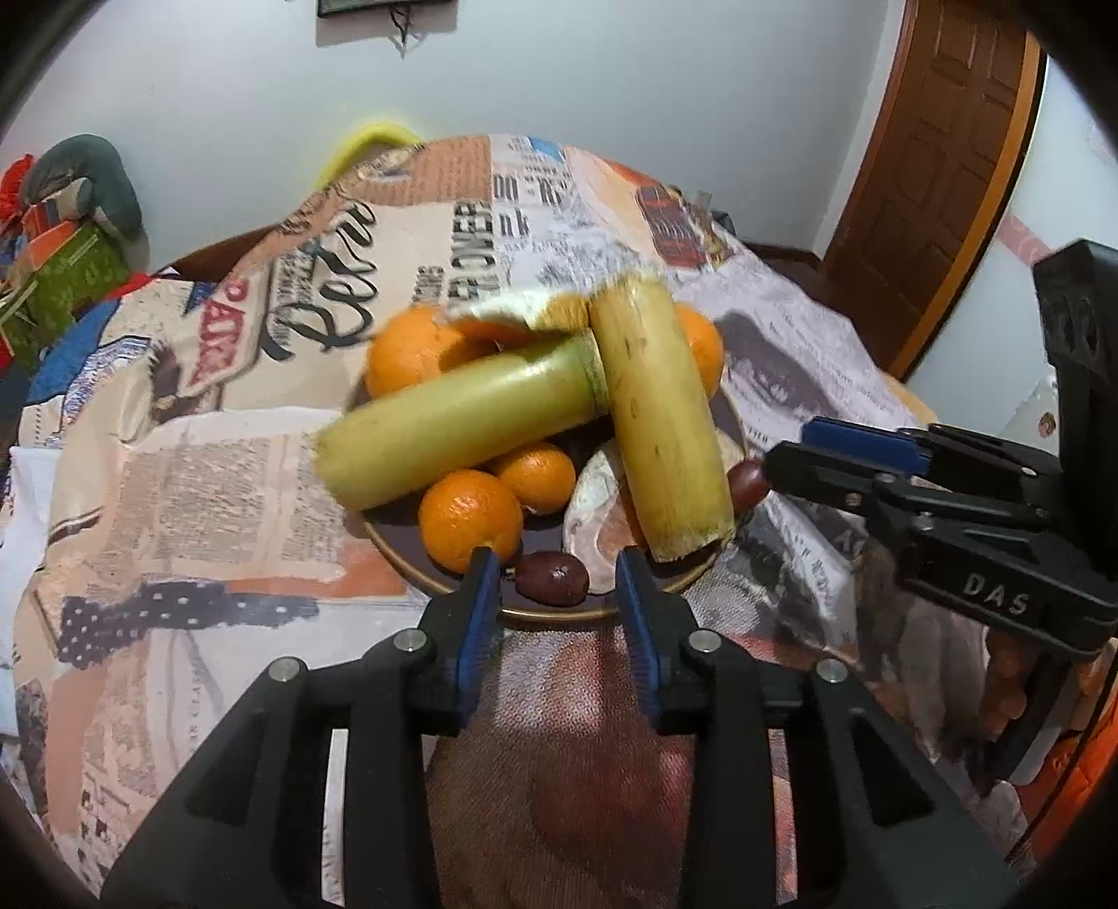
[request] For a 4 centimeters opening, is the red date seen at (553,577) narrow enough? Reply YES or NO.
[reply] YES
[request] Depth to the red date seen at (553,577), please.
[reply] 14.2 centimeters
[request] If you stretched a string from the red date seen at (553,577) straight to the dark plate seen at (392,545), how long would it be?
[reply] 6.0 centimeters
